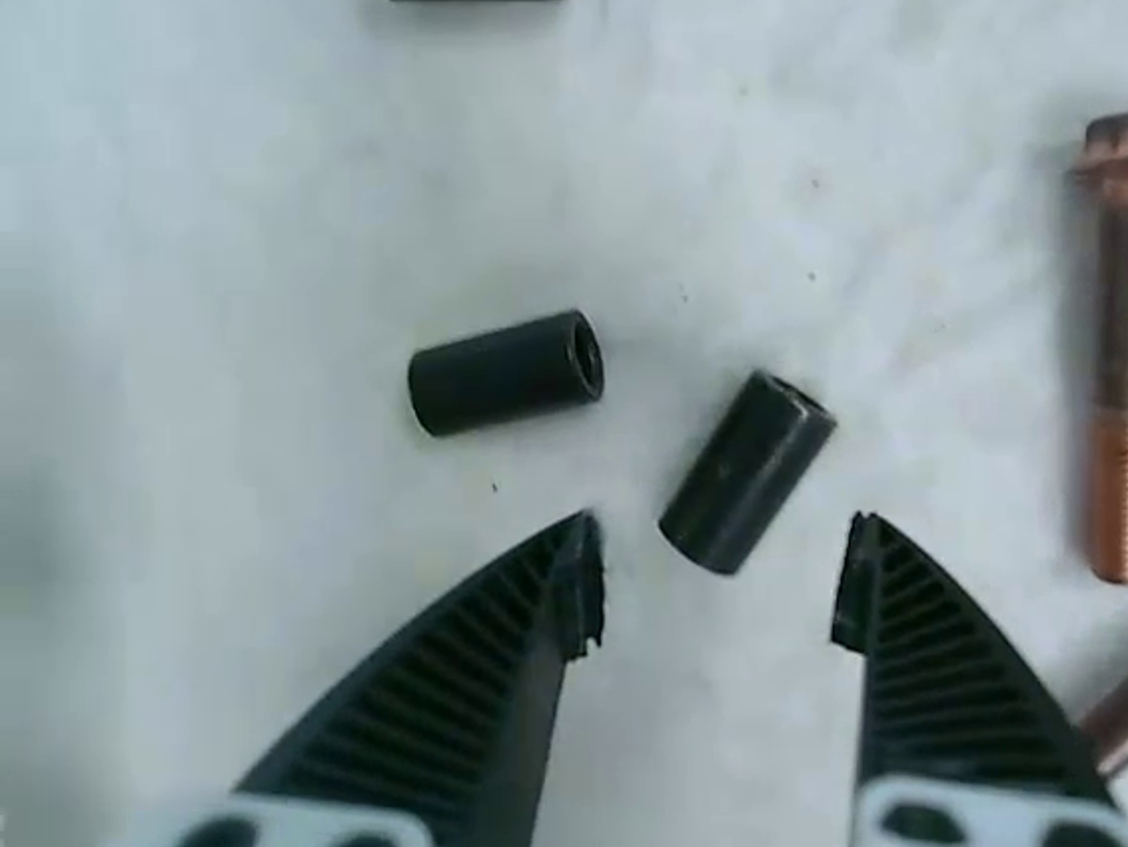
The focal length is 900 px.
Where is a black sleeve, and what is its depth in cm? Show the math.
Pixel: (743, 474)
Opposite edges: (688, 559), (800, 391)
Size in pixels = √((800 - 688)² + (559 - 391)²) = 202 px
Physical size ≈ 3.8 cm
Depth = focal length × physical size / size in pixels = 900 × 3.8 / 202 = 16.9 cm
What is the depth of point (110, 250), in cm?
21.3
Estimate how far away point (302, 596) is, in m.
0.206
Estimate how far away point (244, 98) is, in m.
0.203
